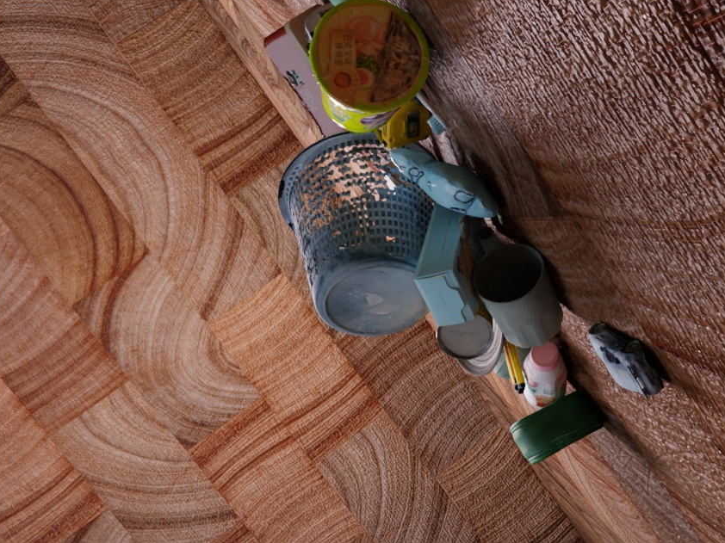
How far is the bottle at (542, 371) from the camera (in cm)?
117.0
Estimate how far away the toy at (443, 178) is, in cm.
91.3
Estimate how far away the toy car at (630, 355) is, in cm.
80.9
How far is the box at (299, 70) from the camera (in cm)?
107.4
